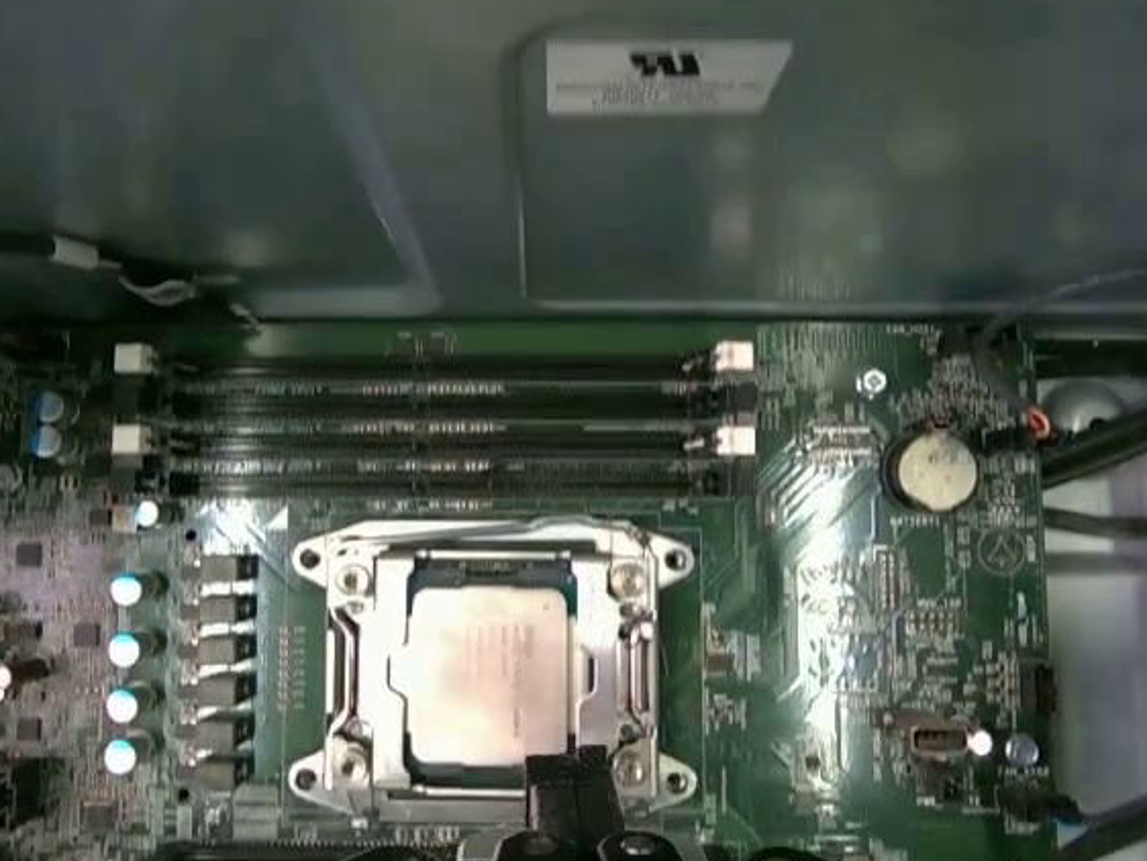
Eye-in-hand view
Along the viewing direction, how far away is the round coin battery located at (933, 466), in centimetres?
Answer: 20.4 centimetres.
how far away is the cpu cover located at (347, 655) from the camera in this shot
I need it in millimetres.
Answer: 203 millimetres.
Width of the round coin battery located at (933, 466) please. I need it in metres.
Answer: 0.024 metres.
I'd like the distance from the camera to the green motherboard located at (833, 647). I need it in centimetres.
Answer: 20.7 centimetres.
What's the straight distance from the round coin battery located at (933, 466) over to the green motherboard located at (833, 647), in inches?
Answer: 2.1 inches.
